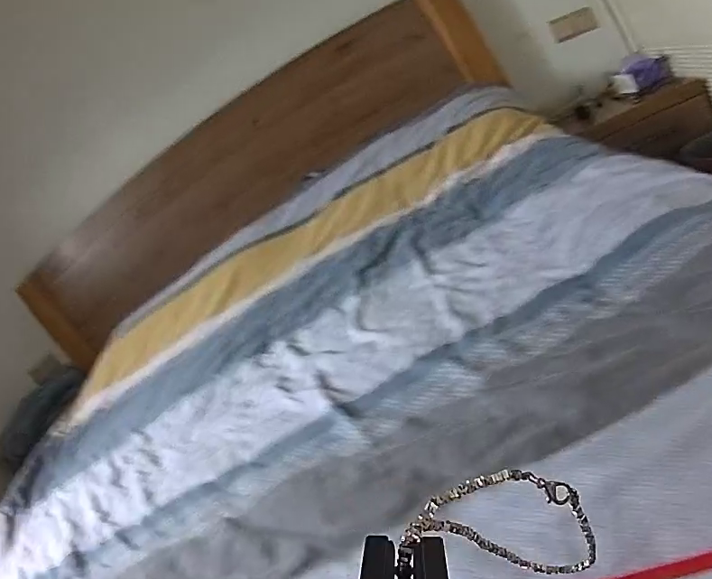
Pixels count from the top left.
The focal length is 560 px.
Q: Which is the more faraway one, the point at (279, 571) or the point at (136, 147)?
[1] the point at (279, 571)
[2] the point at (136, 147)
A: [2] the point at (136, 147)
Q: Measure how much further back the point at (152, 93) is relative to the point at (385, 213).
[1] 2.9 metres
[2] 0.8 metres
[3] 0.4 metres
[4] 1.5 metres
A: [3] 0.4 metres
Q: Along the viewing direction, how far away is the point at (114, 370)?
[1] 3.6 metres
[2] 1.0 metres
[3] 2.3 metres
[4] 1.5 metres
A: [4] 1.5 metres
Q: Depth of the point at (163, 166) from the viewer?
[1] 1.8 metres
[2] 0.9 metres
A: [1] 1.8 metres
